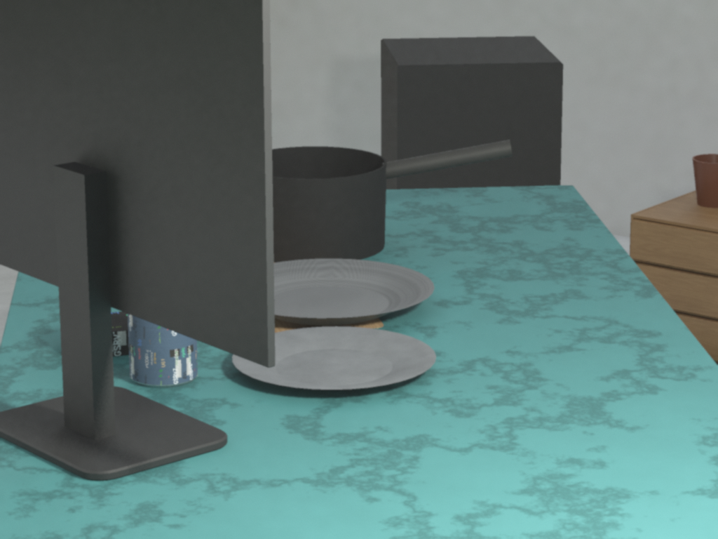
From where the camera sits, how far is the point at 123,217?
2052 mm

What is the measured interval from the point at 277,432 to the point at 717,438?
17.50 inches

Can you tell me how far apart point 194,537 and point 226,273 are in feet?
0.79

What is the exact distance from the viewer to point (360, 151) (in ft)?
9.55

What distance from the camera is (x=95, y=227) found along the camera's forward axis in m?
2.06

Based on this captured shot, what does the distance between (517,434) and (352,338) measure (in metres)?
0.34

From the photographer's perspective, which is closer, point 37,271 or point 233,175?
point 233,175

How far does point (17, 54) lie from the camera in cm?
214.9

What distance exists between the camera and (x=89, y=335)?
2.09 meters

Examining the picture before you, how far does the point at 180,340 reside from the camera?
7.510ft

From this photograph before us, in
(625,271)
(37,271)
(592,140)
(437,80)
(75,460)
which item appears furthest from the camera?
(592,140)

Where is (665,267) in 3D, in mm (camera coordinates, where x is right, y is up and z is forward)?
(613, 4, 4255)

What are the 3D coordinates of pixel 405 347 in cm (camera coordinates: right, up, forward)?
(5.2, -8.8, 239.6)

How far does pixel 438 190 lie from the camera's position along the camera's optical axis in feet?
10.42

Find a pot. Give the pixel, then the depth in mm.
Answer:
(345,201), 2764 mm

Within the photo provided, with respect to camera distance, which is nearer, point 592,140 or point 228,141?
point 228,141

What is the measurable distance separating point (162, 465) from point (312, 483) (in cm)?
15.5

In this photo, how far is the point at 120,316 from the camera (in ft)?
8.06
